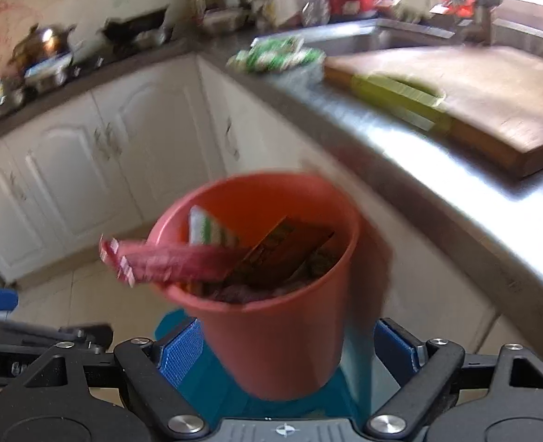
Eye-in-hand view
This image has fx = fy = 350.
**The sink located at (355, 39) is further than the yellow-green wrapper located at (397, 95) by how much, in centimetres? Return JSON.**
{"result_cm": 43.5}

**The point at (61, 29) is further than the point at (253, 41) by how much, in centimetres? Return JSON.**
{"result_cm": 30.9}

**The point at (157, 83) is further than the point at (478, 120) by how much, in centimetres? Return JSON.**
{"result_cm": 84.3}

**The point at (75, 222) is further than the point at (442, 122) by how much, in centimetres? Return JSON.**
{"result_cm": 101.7}

